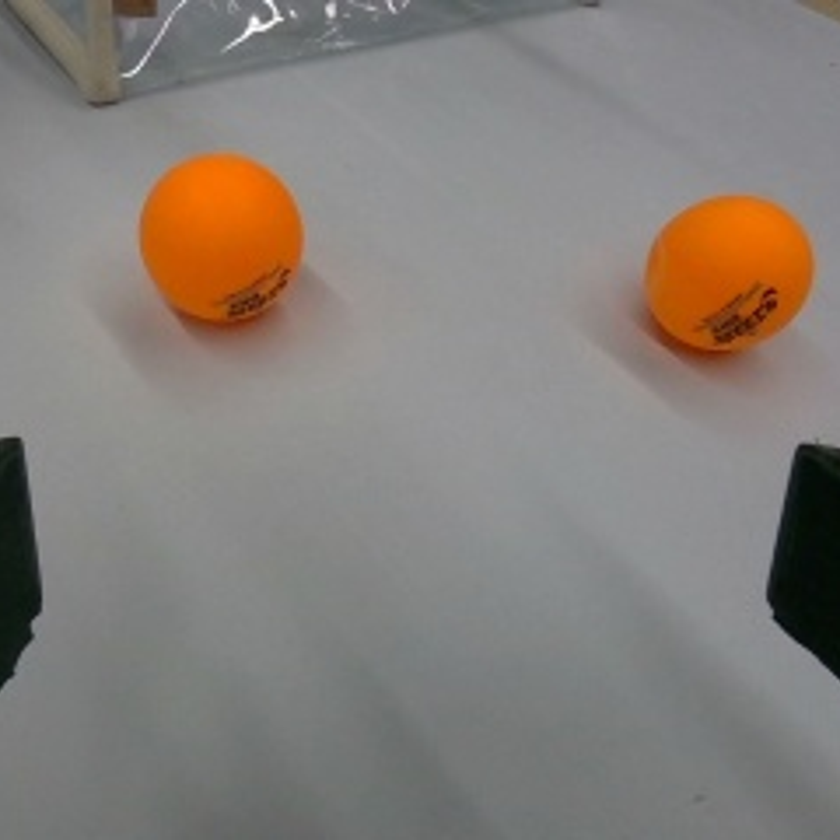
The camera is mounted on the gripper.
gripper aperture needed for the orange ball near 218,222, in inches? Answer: approximately 1.5 inches
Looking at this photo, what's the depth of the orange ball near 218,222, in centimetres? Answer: approximately 17.3 centimetres
